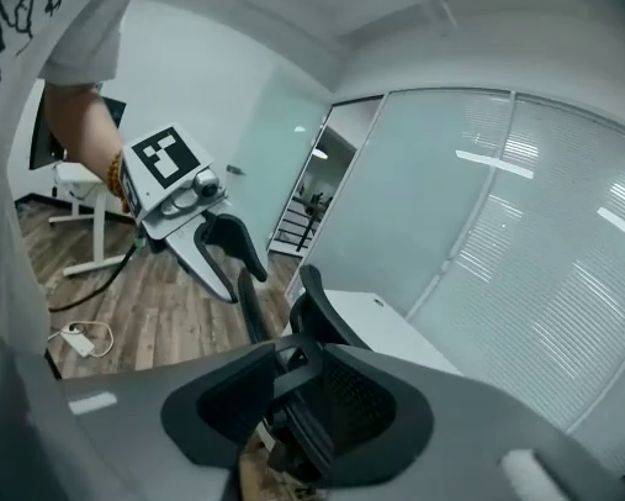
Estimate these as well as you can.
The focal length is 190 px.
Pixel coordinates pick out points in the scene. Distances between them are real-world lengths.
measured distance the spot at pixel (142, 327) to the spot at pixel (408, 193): 2.11m
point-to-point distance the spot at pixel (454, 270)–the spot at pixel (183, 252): 1.24m
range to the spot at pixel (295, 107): 2.12m
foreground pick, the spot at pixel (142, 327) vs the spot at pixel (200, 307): the spot at pixel (142, 327)
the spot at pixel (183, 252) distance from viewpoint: 0.17m
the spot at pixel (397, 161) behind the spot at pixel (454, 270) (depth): 0.40m
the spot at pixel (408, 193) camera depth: 1.24m
